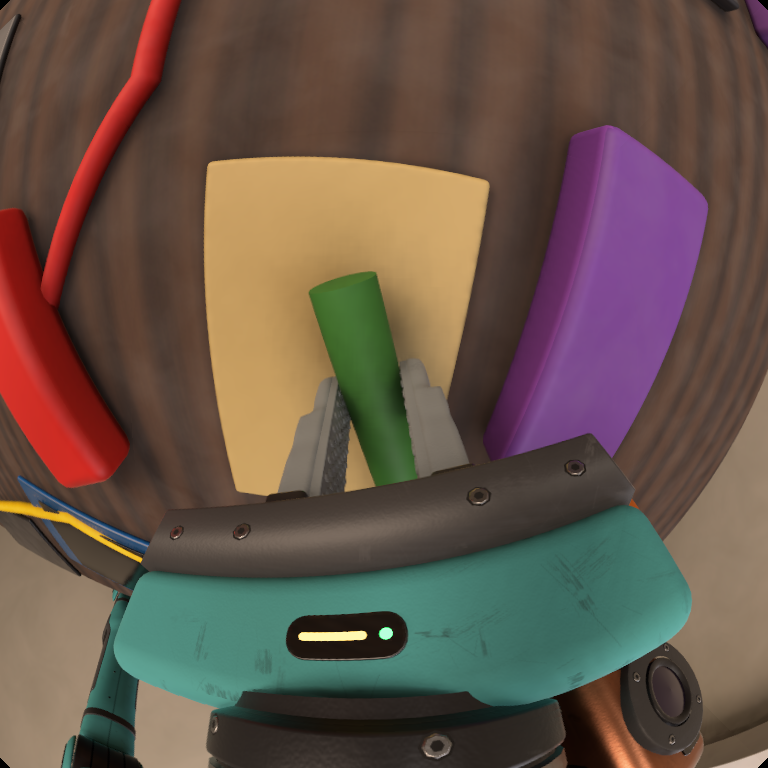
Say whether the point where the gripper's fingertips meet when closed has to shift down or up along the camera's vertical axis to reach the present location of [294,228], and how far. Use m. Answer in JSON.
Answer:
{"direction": "up", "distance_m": 0.074}

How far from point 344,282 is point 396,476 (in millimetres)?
94

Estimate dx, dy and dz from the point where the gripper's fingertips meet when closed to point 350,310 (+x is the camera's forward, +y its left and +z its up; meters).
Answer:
(-0.039, 0.007, 0.027)

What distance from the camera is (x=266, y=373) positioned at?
17.2cm

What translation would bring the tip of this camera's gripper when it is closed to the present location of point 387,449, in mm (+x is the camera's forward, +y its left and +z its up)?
(-7, -6, -29)

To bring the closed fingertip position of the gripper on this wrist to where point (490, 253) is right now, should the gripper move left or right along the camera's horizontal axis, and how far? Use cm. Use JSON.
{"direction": "right", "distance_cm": 5.9}

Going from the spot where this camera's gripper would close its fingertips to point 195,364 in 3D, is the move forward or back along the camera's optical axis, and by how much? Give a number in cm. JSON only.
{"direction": "forward", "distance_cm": 2.1}

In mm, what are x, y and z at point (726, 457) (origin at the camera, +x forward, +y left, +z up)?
(708, -1311, -281)

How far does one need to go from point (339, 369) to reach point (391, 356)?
0.02m

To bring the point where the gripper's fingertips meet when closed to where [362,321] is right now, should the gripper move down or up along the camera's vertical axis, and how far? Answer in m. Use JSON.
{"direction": "up", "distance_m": 0.024}

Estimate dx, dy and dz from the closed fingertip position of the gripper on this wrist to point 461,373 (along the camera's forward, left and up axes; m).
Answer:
(0.031, -0.050, 0.007)

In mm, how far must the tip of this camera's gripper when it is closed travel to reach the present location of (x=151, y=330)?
143

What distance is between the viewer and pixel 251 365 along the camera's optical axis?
16.9 centimetres

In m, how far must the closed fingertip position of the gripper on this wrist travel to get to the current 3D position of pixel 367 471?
0.08

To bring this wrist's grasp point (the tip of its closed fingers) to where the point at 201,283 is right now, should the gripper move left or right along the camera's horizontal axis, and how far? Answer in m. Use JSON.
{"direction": "left", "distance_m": 0.095}

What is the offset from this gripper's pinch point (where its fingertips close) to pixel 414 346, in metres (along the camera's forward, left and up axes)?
(0.015, -0.021, 0.021)

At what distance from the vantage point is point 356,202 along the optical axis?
5.19 inches

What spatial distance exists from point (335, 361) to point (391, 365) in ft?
0.07

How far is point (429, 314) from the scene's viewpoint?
160 millimetres

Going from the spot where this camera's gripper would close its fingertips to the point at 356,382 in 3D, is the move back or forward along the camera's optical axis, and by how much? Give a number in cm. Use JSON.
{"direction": "back", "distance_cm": 2.4}
